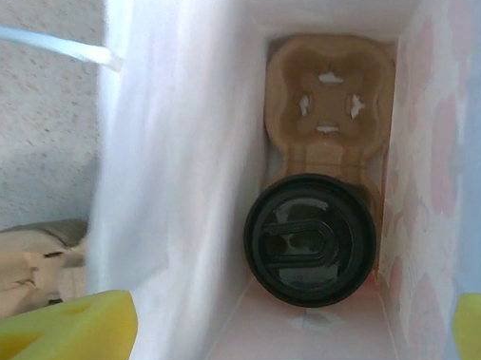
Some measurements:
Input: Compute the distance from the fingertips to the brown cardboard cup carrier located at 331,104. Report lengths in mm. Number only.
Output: 273
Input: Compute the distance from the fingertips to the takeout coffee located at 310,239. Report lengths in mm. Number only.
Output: 153
